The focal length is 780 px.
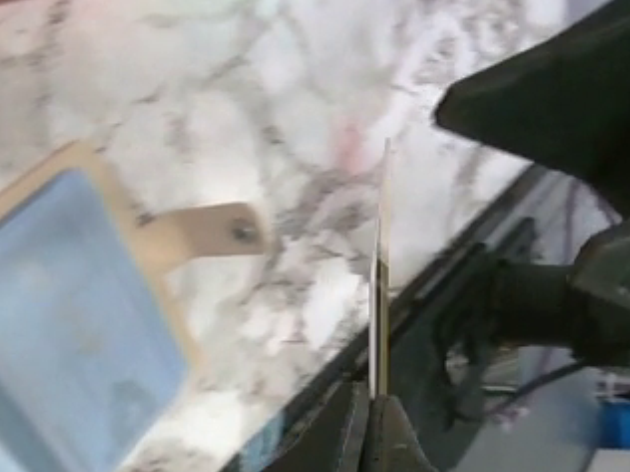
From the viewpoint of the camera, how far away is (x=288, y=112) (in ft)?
1.253

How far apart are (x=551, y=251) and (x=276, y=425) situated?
424 mm

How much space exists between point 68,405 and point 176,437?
0.213 ft

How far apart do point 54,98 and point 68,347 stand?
0.083 meters

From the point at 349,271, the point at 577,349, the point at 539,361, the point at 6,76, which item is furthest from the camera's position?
the point at 539,361

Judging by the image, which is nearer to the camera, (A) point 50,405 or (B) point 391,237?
(A) point 50,405

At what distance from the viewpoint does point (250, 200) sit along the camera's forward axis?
35.9 cm

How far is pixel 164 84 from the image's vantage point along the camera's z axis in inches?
12.42

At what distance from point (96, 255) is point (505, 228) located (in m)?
0.410

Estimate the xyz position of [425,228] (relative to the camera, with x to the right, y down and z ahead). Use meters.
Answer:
(0.072, -0.005, 0.504)

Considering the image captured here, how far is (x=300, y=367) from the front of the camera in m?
0.390

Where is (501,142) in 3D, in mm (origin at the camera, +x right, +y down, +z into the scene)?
(61, -30, 253)

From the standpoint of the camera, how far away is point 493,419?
0.595 meters

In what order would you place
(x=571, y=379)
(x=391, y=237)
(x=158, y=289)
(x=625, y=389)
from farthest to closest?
(x=625, y=389)
(x=571, y=379)
(x=391, y=237)
(x=158, y=289)

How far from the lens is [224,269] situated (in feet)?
1.131

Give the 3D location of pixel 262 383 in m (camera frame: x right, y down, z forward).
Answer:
(-0.024, 0.069, 0.366)

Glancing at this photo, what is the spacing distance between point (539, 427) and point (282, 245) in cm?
42.8

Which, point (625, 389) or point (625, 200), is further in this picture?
point (625, 389)

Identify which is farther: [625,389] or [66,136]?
[625,389]

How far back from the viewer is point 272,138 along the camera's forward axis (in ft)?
1.219

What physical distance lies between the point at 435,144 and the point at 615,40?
0.270 metres

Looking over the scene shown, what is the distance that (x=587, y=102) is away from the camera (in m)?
0.255

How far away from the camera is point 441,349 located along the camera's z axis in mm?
514
